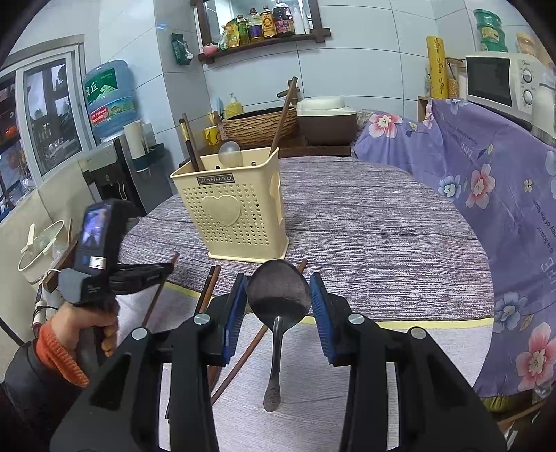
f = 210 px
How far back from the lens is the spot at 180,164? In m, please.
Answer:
0.941 m
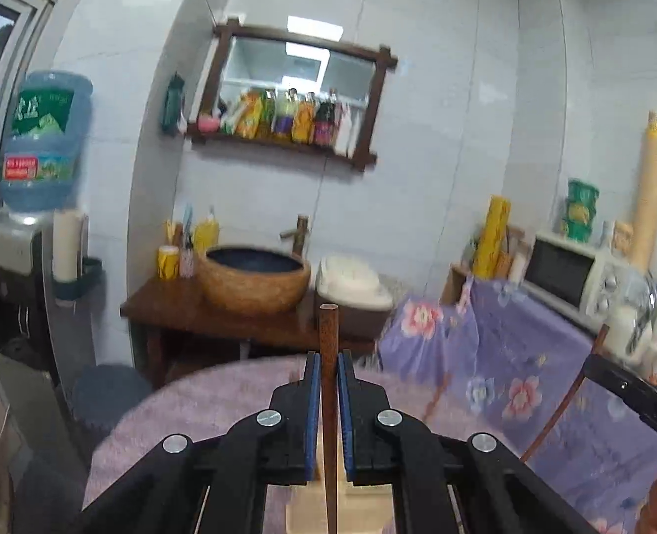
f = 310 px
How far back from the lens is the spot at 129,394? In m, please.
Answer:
0.745 m
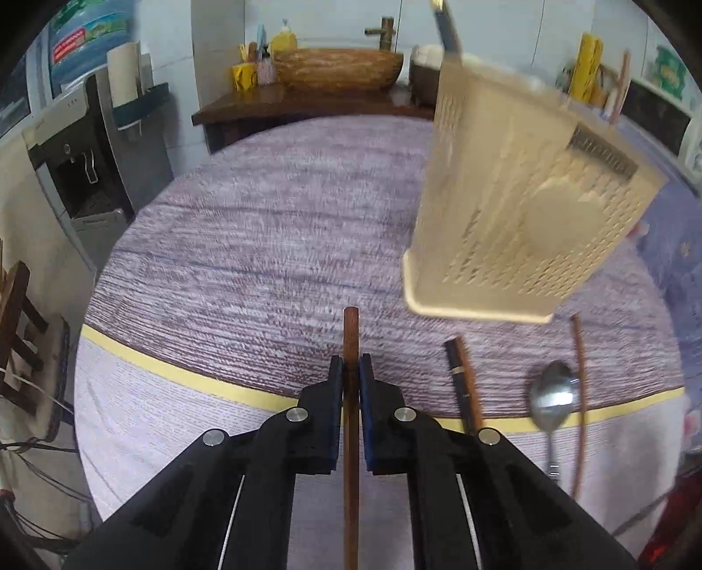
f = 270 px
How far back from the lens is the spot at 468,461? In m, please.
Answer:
0.059 m
